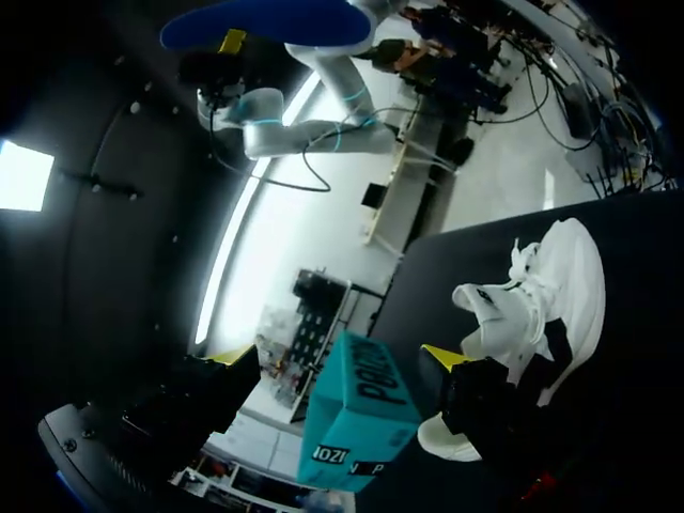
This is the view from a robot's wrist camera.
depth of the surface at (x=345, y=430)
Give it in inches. 12.1 in
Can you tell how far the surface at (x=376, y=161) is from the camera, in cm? 316.2 cm
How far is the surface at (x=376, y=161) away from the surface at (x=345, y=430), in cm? 342.3 cm
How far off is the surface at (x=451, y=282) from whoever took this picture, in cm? 46.3 cm
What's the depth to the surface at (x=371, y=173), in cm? 316.7 cm
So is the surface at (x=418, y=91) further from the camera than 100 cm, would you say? Yes
